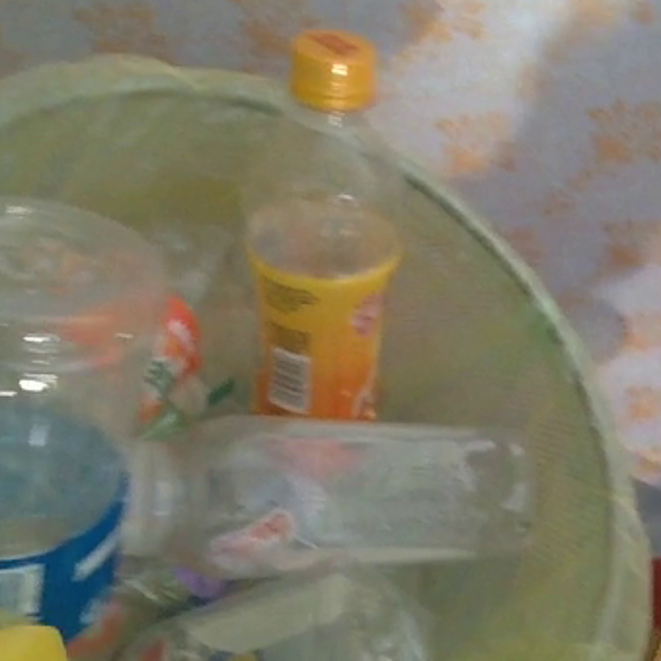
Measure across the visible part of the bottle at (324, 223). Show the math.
True span ≈ 5.9 cm
Edge pixels: (247, 219), (395, 228)
Apparent span = sqrt((395 - 247)^2 + (228 - 219)^2) = 148 px
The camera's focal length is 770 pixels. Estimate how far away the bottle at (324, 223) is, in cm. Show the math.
Depth = focal length * true span / apparent span = 770 * 5.9 / 148 = 30.7 cm
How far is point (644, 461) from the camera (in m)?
0.761
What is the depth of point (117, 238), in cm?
20.7
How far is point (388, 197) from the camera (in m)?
0.305
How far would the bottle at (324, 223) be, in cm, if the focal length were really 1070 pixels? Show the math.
Depth = focal length * true span / apparent span = 1070 * 5.9 / 148 = 42.7 cm
